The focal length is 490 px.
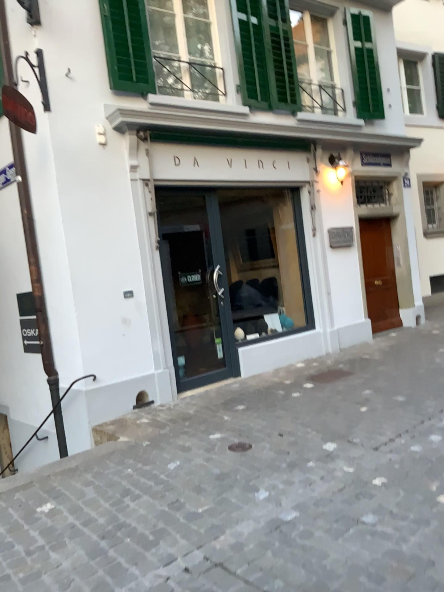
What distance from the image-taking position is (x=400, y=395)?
458cm

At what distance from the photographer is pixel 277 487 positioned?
3.10 m

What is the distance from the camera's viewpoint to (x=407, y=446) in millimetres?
3457

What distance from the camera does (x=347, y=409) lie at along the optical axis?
14.5 feet

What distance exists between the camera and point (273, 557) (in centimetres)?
238

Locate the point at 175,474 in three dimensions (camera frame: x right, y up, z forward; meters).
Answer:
(-0.32, -1.29, 3.46)

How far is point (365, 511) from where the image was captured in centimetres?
267

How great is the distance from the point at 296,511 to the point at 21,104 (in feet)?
12.4

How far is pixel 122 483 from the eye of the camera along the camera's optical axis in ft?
11.1

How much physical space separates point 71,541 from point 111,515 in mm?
287

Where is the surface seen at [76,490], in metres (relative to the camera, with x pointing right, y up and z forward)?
(-0.98, -1.36, 3.35)

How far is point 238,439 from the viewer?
400 centimetres

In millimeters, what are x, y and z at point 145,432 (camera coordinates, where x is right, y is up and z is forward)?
(-671, -1274, 4402)

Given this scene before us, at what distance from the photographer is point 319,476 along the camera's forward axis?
3.19 metres
